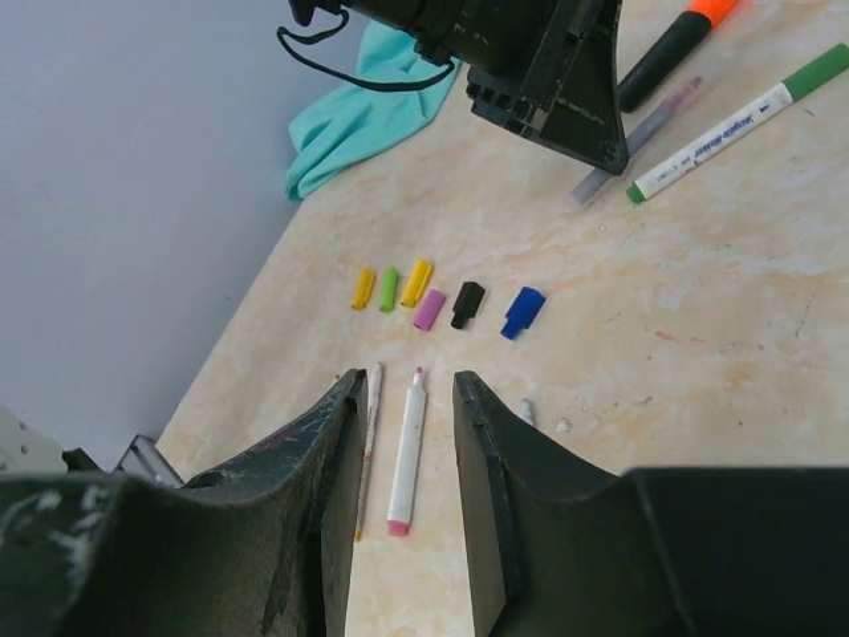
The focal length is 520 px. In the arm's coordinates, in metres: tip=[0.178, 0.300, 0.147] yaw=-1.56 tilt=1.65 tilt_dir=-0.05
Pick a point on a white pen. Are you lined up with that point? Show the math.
White pen: at (399, 518)
Spot straight below the gripper: (615, 541)
Error right in the image ≈ -0.116 m
Error up in the image ≈ 0.041 m
Image right, in the arm's axes = (cos(yaw), sin(yaw)) = (cos(-1.56), sin(-1.56)) = (0.011, -1.000)
Image up, in the arm's axes = (-sin(yaw), cos(yaw)) = (1.000, 0.011)
Move = error right × image right + error up × image up = -0.116 × (0.011, -1.000) + 0.041 × (1.000, 0.011) = (0.040, 0.116) m
New position = tip + move = (0.178, 0.300) + (0.040, 0.116) = (0.218, 0.416) m
Distance to move = √(0.040² + 0.116²) = 0.123 m
Lined up (within 0.02 m)? 0.123 ≥ 0.02, so no
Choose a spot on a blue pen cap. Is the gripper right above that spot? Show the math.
Blue pen cap: at (523, 312)
Spot straight below the gripper: (615, 541)
Error right in the image ≈ -0.013 m
Error up in the image ≈ 0.137 m
Image right, in the arm's axes = (cos(yaw), sin(yaw)) = (cos(-1.56), sin(-1.56)) = (0.011, -1.000)
Image up, in the arm's axes = (-sin(yaw), cos(yaw)) = (1.000, 0.011)
Move = error right × image right + error up × image up = -0.013 × (0.011, -1.000) + 0.137 × (1.000, 0.011) = (0.137, 0.015) m
New position = tip + move = (0.178, 0.300) + (0.137, 0.015) = (0.315, 0.315) m
Distance to move = √(0.137² + 0.015²) = 0.138 m
Lined up (within 0.02 m)? 0.138 ≥ 0.02, so no
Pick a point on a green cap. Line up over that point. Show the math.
Green cap: at (390, 275)
Spot straight below the gripper: (615, 541)
Error right in the image ≈ -0.120 m
Error up in the image ≈ 0.250 m
Image right, in the arm's axes = (cos(yaw), sin(yaw)) = (cos(-1.56), sin(-1.56)) = (0.011, -1.000)
Image up, in the arm's axes = (-sin(yaw), cos(yaw)) = (1.000, 0.011)
Move = error right × image right + error up × image up = -0.120 × (0.011, -1.000) + 0.250 × (1.000, 0.011) = (0.249, 0.123) m
New position = tip + move = (0.178, 0.300) + (0.249, 0.123) = (0.427, 0.423) m
Distance to move = √(0.249² + 0.123²) = 0.278 m
Lined up to begin with (within 0.02 m)? 0.278 ≥ 0.02, so no
